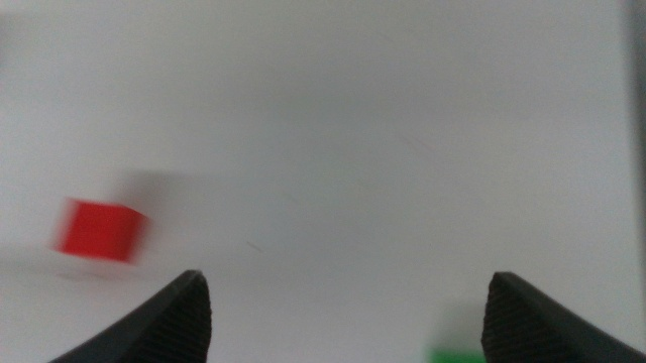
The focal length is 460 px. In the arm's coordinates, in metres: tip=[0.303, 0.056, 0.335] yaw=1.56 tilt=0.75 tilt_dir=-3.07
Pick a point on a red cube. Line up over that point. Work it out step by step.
Red cube: at (102, 236)
Spot straight below the gripper: (357, 355)
Gap right in the picture ≈ -0.225 m
Gap up in the picture ≈ 0.098 m
Picture right, in the arm's axes = (cos(yaw), sin(yaw)) = (cos(1.56), sin(1.56)) = (0.011, 1.000)
Picture up, in the arm's axes = (-sin(yaw), cos(yaw)) = (-1.000, 0.011)
Move = gap right * picture right + gap up * picture up = -0.225 * (0.011, 1.000) + 0.098 * (-1.000, 0.011) = (-0.100, -0.224) m
Target = tip + move = (0.303, 0.056) + (-0.100, -0.224) = (0.203, -0.168) m
Length of the move = sqrt((-0.100)^2 + (-0.224)^2) = 0.245 m
Lined up before the move (within 0.02 m)? 0.245 >= 0.02, so no
